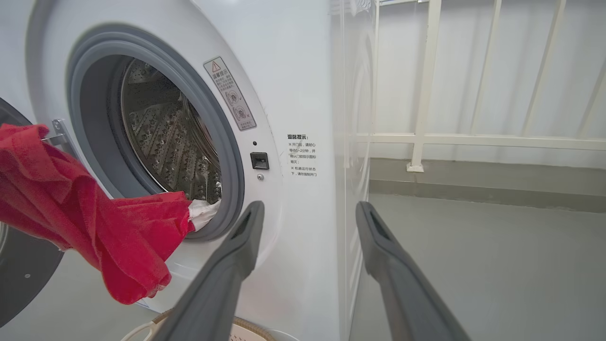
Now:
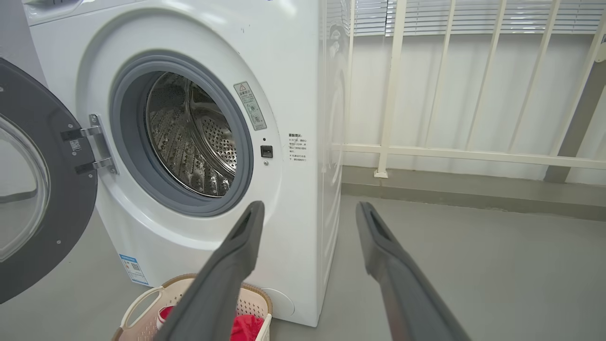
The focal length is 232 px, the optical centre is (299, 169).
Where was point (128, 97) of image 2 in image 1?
[87, 95]
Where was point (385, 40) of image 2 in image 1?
[417, 8]
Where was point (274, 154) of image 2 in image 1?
[271, 165]
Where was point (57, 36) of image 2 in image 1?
[2, 26]
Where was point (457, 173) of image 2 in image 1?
[508, 164]
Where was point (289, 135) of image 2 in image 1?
[289, 137]
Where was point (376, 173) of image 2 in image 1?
[409, 167]
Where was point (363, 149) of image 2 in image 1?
[393, 140]
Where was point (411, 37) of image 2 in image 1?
[451, 2]
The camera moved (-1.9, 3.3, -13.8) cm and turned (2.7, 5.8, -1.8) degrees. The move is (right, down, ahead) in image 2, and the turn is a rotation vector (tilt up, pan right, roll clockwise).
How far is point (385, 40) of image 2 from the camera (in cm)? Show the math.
In image 1: (417, 8)
Lens distortion: small
With the camera's turn undone = (417, 8) rotated by (-2.7, -5.8, 1.8) degrees = (390, 33)
Disparity in y = 33 - 40 = -7 px, too small to triangulate
Depth by eye ~ 108.8 cm
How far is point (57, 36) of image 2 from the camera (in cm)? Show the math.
In image 1: (2, 26)
Lens distortion: too large to triangulate
Depth by eye ~ 42.0 cm
